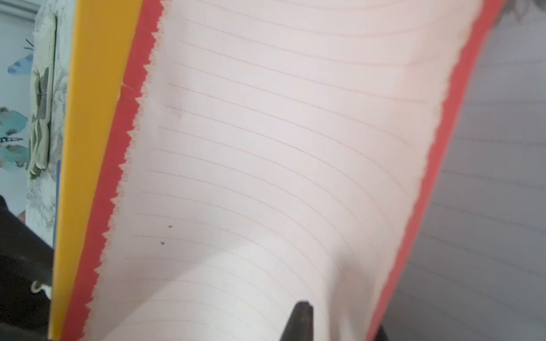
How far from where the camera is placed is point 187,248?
0.431 ft

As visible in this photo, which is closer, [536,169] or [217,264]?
[536,169]

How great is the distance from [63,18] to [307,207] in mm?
568

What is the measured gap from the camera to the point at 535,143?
6.1 cm

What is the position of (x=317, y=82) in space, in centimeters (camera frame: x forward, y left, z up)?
(10.0, -1.6, 2.8)

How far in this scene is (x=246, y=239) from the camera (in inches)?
4.89

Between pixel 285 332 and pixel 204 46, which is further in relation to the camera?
pixel 204 46

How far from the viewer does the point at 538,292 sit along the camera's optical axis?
0.207 feet

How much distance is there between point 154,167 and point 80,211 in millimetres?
29

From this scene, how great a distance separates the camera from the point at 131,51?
11.9 cm

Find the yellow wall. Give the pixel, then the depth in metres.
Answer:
[111, 22], 0.114 metres

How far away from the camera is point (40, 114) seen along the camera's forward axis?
1.861 ft

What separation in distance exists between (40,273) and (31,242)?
0.044 feet

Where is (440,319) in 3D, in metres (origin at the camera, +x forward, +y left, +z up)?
(0.081, -0.048, -0.039)

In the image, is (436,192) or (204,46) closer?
(436,192)

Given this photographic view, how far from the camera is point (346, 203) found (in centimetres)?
9.9

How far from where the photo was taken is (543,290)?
0.204 feet

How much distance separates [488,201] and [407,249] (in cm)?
2.7
